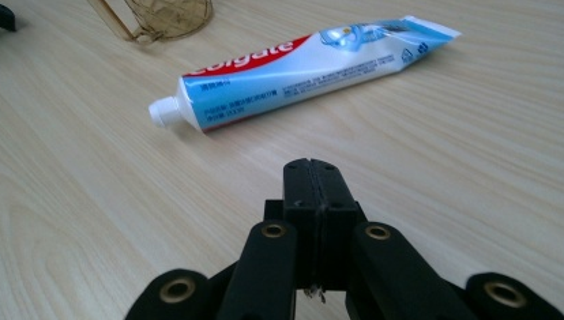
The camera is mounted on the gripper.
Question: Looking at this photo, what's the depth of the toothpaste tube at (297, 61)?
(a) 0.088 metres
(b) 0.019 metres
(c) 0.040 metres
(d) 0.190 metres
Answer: d

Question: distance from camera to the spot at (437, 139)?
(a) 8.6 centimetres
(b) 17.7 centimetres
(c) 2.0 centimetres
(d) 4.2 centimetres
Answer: b

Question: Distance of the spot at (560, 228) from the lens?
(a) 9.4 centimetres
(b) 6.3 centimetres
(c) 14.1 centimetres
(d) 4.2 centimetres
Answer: c

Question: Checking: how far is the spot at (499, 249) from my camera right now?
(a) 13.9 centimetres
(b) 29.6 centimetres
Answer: a

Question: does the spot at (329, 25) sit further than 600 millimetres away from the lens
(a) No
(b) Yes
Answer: a

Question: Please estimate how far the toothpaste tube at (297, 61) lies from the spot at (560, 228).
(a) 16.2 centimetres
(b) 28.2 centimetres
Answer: a

